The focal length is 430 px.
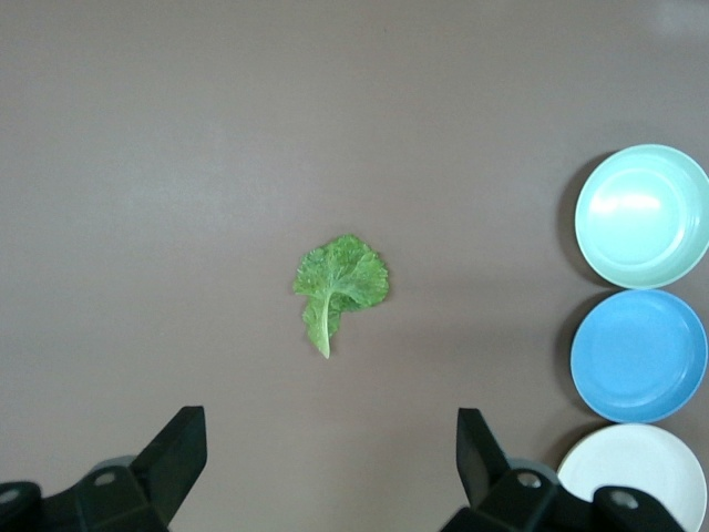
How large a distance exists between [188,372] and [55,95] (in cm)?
42.9

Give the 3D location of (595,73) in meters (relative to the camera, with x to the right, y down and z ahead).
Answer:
(0.333, -0.277, 0.597)

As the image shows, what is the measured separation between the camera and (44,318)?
61.7 centimetres

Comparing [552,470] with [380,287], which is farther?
[552,470]

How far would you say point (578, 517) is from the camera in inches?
3.91

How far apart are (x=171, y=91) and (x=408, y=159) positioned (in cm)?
34.2

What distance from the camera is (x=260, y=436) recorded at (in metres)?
0.639

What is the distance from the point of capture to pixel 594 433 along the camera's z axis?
24.51 inches

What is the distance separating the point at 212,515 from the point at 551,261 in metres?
0.636

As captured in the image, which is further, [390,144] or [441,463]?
[441,463]

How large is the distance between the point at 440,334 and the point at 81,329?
0.523 m

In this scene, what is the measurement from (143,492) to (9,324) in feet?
2.235

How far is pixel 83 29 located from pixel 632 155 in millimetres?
771

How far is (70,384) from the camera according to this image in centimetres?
62.7

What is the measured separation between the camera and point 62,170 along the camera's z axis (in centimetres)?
59.8

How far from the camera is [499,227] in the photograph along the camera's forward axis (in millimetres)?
616

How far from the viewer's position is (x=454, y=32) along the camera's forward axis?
1.934ft

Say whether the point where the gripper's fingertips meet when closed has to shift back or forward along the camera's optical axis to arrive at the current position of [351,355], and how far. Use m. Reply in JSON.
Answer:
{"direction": "forward", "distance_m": 0.466}

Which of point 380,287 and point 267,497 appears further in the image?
point 267,497

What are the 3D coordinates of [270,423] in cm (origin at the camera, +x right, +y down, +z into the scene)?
(-13.0, 22.8, 63.8)

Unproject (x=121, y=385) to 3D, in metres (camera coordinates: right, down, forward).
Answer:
(-0.349, 0.169, 0.628)

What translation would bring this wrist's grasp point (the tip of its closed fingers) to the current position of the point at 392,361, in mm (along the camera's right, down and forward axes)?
(61, 72, 468)

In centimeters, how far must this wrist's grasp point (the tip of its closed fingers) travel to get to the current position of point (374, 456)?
52.8

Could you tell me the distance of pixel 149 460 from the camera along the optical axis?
11.7cm

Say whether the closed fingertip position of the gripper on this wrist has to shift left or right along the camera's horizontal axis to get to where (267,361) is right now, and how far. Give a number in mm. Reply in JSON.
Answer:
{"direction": "left", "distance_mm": 122}
